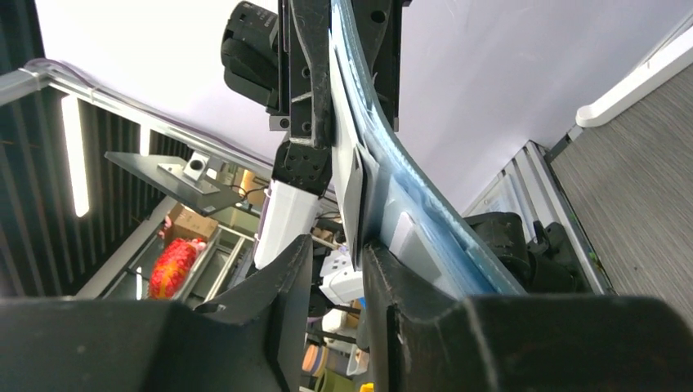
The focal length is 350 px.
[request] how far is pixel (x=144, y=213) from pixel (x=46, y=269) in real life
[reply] 1.31 meters.
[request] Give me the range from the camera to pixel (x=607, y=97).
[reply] 0.47 meters.
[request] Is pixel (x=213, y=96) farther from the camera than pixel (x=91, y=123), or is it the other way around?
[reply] Pixel (x=91, y=123).
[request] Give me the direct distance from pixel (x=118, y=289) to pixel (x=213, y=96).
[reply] 3.97 meters.
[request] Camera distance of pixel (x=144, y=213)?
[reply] 4.22 meters.
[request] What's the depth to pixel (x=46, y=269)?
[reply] 3.00 meters.
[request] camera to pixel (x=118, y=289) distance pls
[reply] 3.80 meters.
